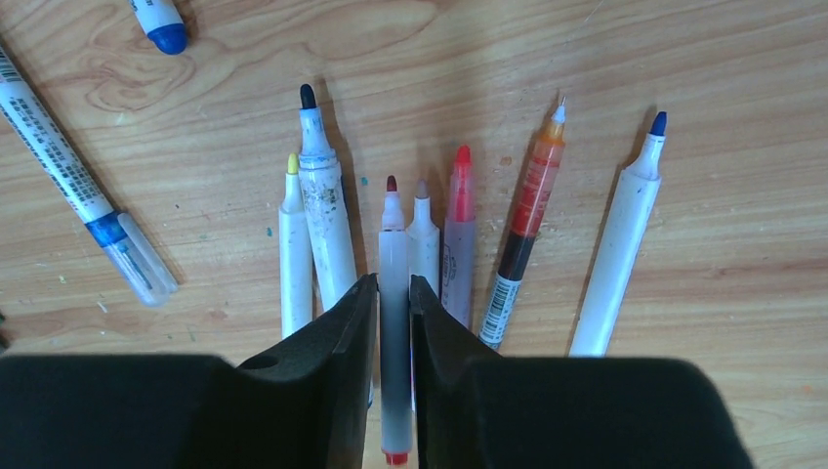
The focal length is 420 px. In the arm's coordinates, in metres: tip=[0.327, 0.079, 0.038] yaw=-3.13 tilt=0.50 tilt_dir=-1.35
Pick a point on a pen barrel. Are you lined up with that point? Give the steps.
Pen barrel: pixel (637, 190)
Going straight down, the gripper lands at: (393, 287)
Offset right in the picture ~ 0.079 m
Offset up in the picture ~ 0.036 m
Picture right, in the arm's axes = (cos(yaw), sin(yaw)) = (cos(-3.13), sin(-3.13)) = (-1.000, -0.012)
Picture up, in the arm's axes = (-sin(yaw), cos(yaw)) = (0.012, -1.000)
Move = offset right * picture right + offset up * picture up = 0.079 * (-1.000, -0.012) + 0.036 * (0.012, -1.000) = (-0.079, -0.037) m
New position = tip + move = (0.327, 0.079) + (-0.079, -0.037) = (0.248, 0.042) m
Length of the move = sqrt((-0.079)**2 + (-0.037)**2) = 0.087 m
Lined up (within 0.02 m)? 0.087 >= 0.02, so no
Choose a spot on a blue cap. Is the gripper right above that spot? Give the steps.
Blue cap: pixel (168, 36)
Going straight down, the gripper lands at: (393, 287)
Offset right in the picture ~ -0.071 m
Offset up in the picture ~ 0.083 m
Picture right, in the arm's axes = (cos(yaw), sin(yaw)) = (cos(-3.13), sin(-3.13)) = (-1.000, -0.012)
Picture up, in the arm's axes = (-sin(yaw), cos(yaw)) = (0.012, -1.000)
Move = offset right * picture right + offset up * picture up = -0.071 * (-1.000, -0.012) + 0.083 * (0.012, -1.000) = (0.072, -0.082) m
New position = tip + move = (0.327, 0.079) + (0.072, -0.082) = (0.399, -0.003) m
Length of the move = sqrt(0.072**2 + (-0.082)**2) = 0.109 m
Lined up (within 0.02 m)? 0.109 >= 0.02, so no
